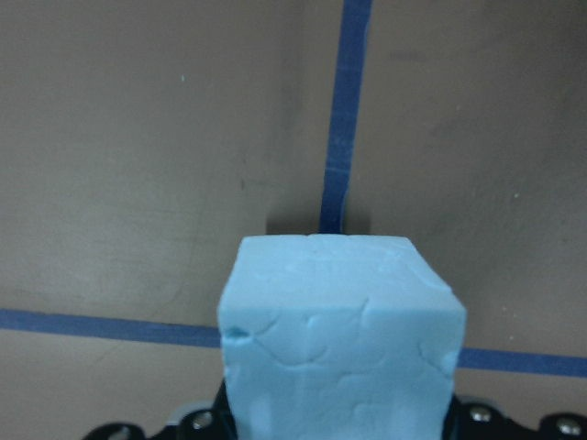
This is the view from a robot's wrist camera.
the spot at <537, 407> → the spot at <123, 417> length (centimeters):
19.0
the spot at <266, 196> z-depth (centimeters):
16.9
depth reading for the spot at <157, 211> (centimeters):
17.0
